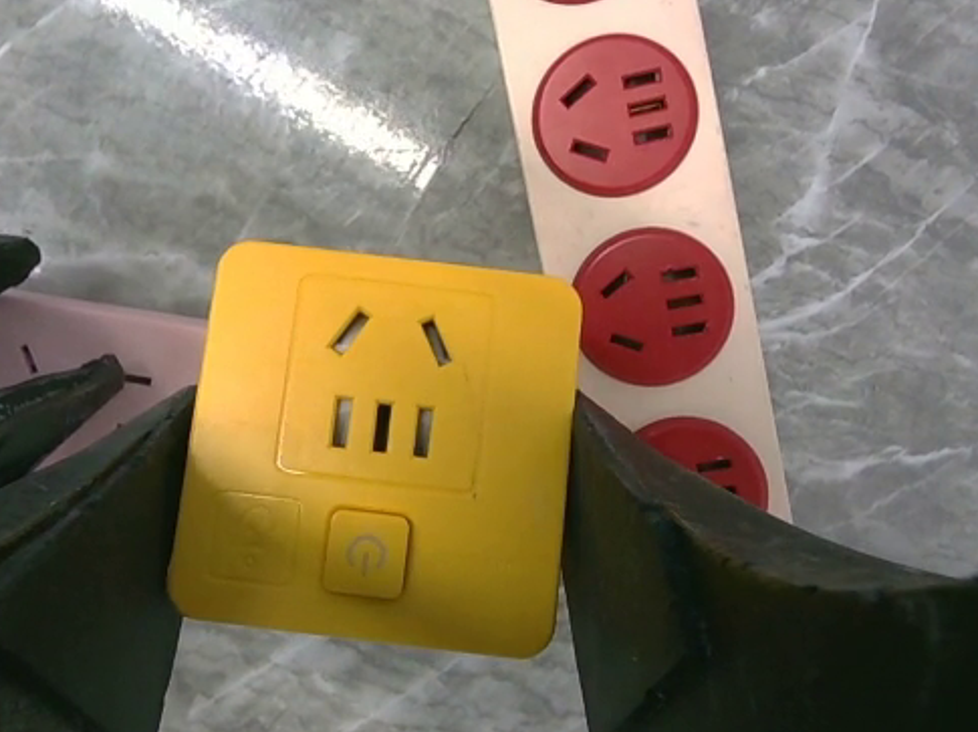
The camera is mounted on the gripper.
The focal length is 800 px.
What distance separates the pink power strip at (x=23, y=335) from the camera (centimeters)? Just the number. 19.9
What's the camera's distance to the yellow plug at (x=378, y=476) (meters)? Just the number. 0.120
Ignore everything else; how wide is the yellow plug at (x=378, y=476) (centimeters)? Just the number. 5.7
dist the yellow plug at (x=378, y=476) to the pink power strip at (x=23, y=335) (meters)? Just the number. 0.123
